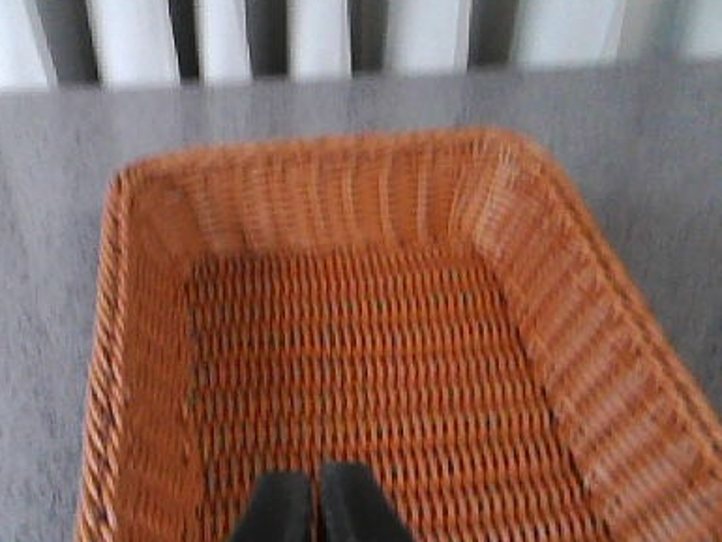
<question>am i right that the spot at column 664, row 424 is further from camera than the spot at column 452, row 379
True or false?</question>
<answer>False.</answer>
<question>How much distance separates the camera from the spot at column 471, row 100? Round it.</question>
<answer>About 70 cm from the camera.</answer>
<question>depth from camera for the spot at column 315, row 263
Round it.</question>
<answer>The spot at column 315, row 263 sits about 51 cm away.</answer>
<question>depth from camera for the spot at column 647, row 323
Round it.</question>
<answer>Roughly 40 cm from the viewpoint.</answer>
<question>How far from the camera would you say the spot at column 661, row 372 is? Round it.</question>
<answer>About 38 cm.</answer>
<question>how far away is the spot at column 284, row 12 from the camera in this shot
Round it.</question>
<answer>Roughly 71 cm from the viewpoint.</answer>
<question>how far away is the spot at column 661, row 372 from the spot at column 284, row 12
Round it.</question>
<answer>It's about 44 cm.</answer>
